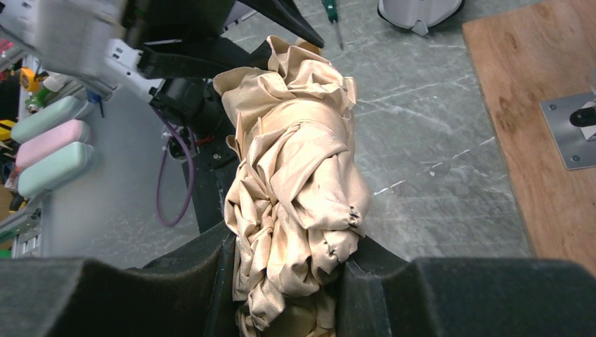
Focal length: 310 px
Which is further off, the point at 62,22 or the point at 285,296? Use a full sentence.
Comparing the point at 62,22 with the point at 285,296, the object at greater depth is the point at 62,22.
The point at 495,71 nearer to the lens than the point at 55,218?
yes
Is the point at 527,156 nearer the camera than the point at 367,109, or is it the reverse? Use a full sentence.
Looking at the point at 527,156 and the point at 367,109, the camera sits closer to the point at 527,156.
